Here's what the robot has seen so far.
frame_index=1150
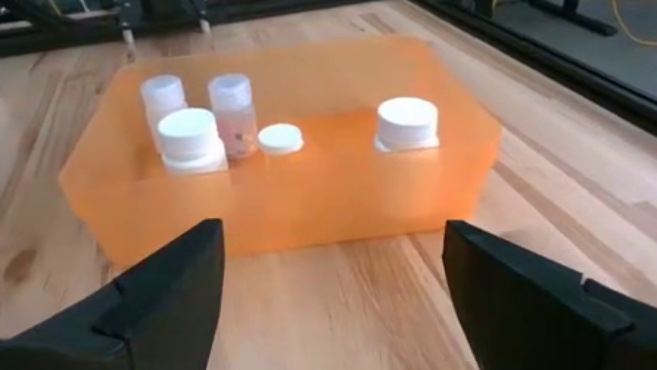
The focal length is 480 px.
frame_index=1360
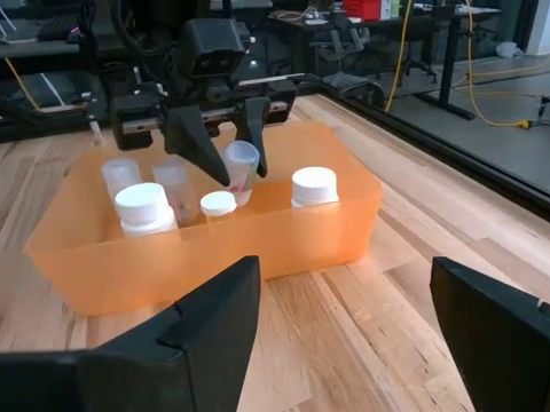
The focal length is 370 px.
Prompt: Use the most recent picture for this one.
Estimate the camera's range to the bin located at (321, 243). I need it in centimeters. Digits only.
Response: 28.1

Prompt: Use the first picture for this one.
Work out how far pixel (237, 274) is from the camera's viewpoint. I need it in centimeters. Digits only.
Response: 28.6

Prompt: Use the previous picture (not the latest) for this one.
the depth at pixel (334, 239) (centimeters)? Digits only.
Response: 30.3

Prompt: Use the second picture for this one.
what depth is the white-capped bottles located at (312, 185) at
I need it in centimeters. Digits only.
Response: 27.8

